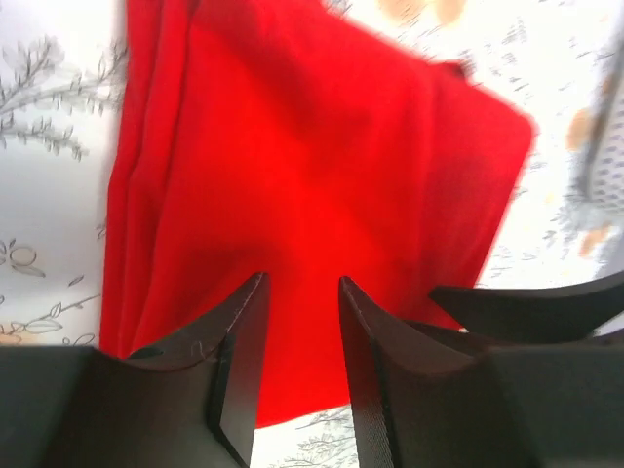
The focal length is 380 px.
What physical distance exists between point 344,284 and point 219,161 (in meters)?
0.07

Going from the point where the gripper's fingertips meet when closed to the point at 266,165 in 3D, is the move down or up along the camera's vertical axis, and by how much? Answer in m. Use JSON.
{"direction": "up", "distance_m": 0.050}

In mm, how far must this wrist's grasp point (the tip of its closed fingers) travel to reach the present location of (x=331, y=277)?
64

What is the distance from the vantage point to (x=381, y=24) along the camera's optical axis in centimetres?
19.5

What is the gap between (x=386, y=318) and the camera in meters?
0.10

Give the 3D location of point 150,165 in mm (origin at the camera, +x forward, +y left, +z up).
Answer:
(145, 58, 27)

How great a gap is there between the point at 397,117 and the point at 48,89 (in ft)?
0.49

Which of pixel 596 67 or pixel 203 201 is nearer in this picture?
pixel 203 201

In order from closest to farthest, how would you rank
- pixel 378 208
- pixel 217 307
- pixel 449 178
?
pixel 217 307 < pixel 378 208 < pixel 449 178

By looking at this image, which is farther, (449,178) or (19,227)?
(449,178)

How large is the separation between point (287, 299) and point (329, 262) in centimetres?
3.1

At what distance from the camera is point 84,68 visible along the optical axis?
0.13m

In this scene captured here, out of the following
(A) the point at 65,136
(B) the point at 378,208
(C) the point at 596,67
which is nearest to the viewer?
(A) the point at 65,136

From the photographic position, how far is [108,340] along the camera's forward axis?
6.33 inches

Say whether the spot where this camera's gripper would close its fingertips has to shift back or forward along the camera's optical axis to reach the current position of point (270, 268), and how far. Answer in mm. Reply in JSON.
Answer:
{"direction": "forward", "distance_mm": 37}

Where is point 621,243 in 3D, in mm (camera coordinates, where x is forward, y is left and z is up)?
(542, -456, -8)

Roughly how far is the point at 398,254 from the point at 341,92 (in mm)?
107

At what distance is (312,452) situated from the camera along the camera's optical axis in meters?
0.28

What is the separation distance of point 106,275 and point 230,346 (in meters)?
0.09

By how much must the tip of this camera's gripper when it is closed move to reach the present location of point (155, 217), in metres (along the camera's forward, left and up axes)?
(0.003, 0.058, 0.026)

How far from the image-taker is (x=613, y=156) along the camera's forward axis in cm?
36.3

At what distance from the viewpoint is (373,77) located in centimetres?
18.1

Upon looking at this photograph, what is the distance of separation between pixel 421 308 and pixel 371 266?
0.07 meters

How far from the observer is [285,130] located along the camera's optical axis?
173mm

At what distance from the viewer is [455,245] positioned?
259mm

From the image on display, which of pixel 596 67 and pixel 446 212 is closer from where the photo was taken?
pixel 446 212

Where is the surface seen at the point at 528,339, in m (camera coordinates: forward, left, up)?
(0.232, -0.138, -0.063)
